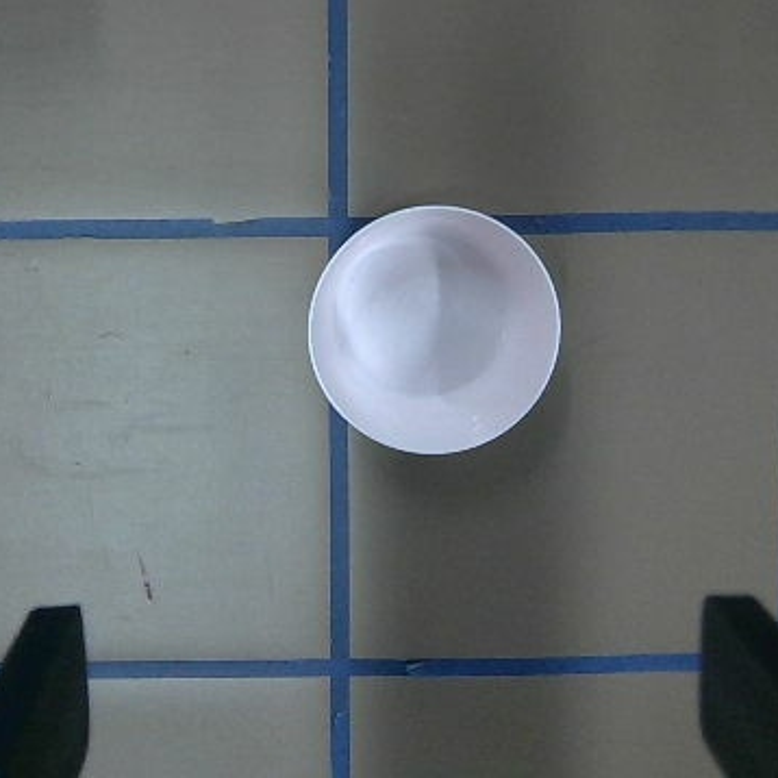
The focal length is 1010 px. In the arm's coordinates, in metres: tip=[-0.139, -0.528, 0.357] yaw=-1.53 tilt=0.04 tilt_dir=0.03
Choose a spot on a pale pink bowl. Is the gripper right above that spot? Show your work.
Pale pink bowl: at (433, 329)
Going straight down, the gripper lands at: (337, 325)
Offset right in the image ≈ 0.049 m
Offset up in the image ≈ -0.004 m
Image right, in the arm's axes = (cos(yaw), sin(yaw)) = (cos(-1.53), sin(-1.53)) = (0.041, -0.999)
Image up, in the arm's axes = (-sin(yaw), cos(yaw)) = (0.999, 0.041)
Move = offset right × image right + offset up × image up = 0.049 × (0.041, -0.999) + (-0.004) × (0.999, 0.041) = (-0.002, -0.049) m
Goal = tip + move = (-0.139, -0.528) + (-0.002, -0.049) = (-0.141, -0.577) m
Length of the move = √((-0.002)² + (-0.049)²) = 0.049 m
Lined up (within 0.02 m)? 0.049 ≥ 0.02, so no
